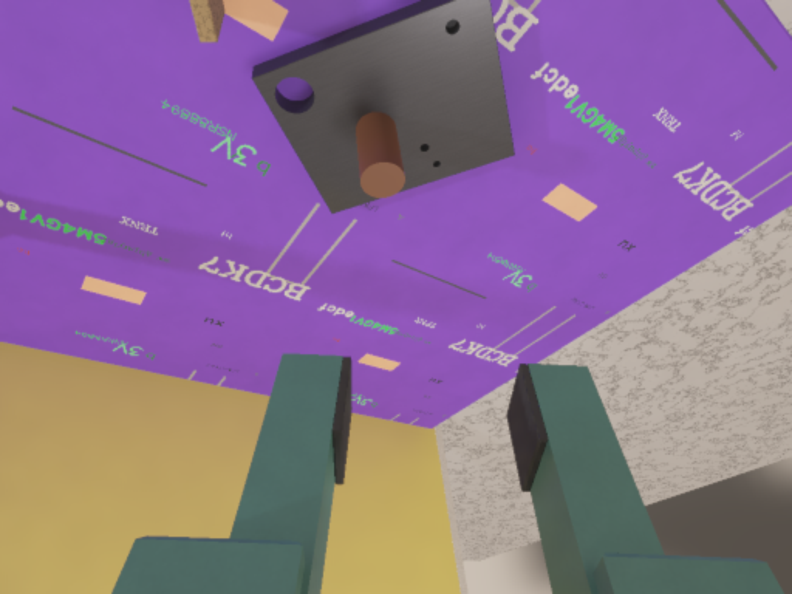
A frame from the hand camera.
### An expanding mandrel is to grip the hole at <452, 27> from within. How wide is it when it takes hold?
1.0 cm

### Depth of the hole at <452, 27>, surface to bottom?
1.1 cm

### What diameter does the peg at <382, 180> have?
3.3 cm

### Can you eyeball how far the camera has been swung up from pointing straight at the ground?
52 deg

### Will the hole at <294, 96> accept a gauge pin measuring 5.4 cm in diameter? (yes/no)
No

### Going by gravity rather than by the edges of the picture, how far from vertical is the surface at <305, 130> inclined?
90 deg

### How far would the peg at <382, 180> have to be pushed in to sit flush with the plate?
6.4 cm

